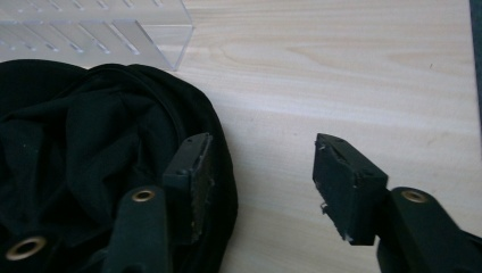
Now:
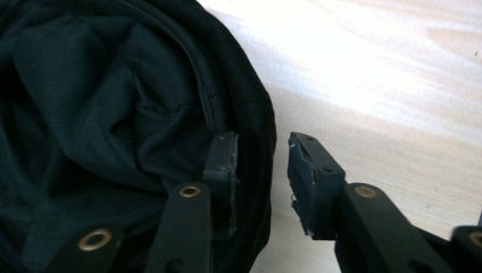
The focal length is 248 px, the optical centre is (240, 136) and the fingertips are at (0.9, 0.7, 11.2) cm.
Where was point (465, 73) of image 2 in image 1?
[427, 79]
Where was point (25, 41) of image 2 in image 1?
[79, 100]
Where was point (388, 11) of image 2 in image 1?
[353, 49]
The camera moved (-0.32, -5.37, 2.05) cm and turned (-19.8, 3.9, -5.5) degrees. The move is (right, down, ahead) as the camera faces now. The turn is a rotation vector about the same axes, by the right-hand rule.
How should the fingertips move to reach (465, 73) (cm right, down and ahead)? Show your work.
In image 1: (427, 79)
Lens distortion: small
With the camera's turn undone = (427, 79) rotated by (19.8, -3.9, 5.5) degrees = (434, 3)
Shift in y = 3 - 73 = -70 px
Pixels from centre = 3 - 136 = -133 px
Depth = (focal length * move down - pixels from centre * move ahead) / shift = (248 * (-5.37) - (-133) * 2.05) / (-70) = (-1331.76 - (-272.65)) / (-70) = -1059.11 / (-70) = 15.1 cm
Right of the camera = (x - centre x) * depth / focal length = (465 - 240) * 15.1 / 248 = 13.7 cm
Down from the camera = (y - centre y) * depth / focal length = (73 - 136) * 15.1 / 248 = -3.8 cm
From the fingertips = (right, down, depth) - fingertips = (13.7, -3.8, 15.1) - (0.9, 0.7, 11.2) = (12.8, -4.5, 3.9) cm
Between the fingers? no
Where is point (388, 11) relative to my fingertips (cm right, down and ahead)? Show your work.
In image 1: (353, 49)
Lens distortion: small
With the camera's turn undone = (353, 49) rotated by (19.8, -3.9, 5.5) degrees = (367, -47)
Shift in y = -47 - 11 = -58 px
Pixels from centre = -47 - 136 = -183 px
Depth = (focal length * move down - pixels from centre * move ahead) / shift = (248 * (-5.37) - (-183) * 2.05) / (-58) = (-1331.76 - (-375.15)) / (-58) = -956.61 / (-58) = 16.5 cm
Right of the camera = (x - centre x) * depth / focal length = (388 - 240) * 16.5 / 248 = 9.8 cm
Down from the camera = (y - centre y) * depth / focal length = (11 - 136) * 16.5 / 248 = -8.3 cm
From the fingertips = (right, down, depth) - fingertips = (9.8, -8.3, 16.5) - (0.9, 0.7, 11.2) = (8.9, -9.0, 5.3) cm
Between the fingers? no
